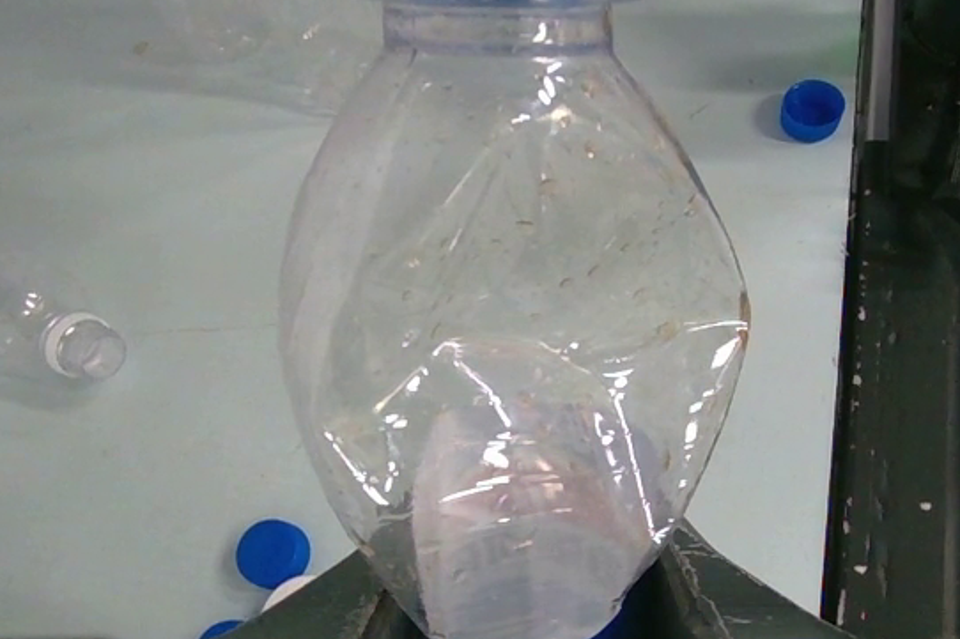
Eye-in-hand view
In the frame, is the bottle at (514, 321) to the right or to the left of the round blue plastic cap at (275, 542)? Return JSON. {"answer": "right"}
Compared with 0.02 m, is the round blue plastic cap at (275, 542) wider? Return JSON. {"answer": true}
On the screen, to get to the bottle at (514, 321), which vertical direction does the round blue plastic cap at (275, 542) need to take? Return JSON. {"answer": "up"}
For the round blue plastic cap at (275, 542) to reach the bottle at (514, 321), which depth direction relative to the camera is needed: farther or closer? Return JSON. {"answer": "closer"}
